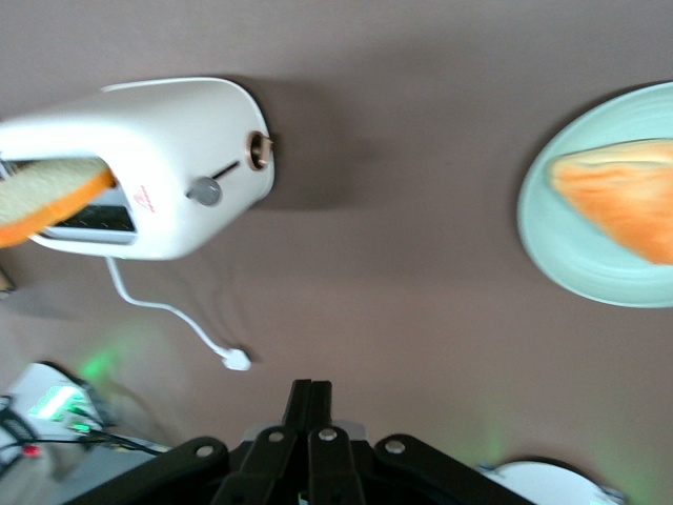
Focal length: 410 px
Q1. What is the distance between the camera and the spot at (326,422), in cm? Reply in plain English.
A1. The estimated depth of the spot at (326,422) from the camera is 11.7cm.

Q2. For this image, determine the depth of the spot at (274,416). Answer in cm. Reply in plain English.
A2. The camera is separated from the spot at (274,416) by 71.5cm.

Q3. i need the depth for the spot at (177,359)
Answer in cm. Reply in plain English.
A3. The camera sees the spot at (177,359) at a depth of 73.0cm.

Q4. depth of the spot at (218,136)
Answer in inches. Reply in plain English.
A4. Looking through the camera, the spot at (218,136) is about 13.7in away.

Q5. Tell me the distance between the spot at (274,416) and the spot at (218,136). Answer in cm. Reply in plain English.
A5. The Euclidean distance from the spot at (274,416) to the spot at (218,136) measures 53.5cm.

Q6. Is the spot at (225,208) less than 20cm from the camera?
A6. No.

